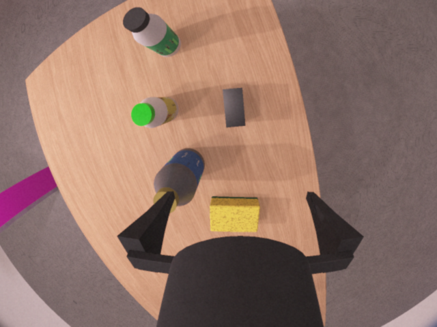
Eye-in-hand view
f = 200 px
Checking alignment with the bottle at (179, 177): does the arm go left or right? From what I can see, left.
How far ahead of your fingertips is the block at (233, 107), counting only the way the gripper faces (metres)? 0.171 m from the fingertips.
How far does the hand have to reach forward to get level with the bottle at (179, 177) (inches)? Something like 3.3 in.
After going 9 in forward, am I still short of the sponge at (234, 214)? No.
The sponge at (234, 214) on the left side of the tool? Yes.
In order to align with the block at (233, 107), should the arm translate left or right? Confirmed: left.
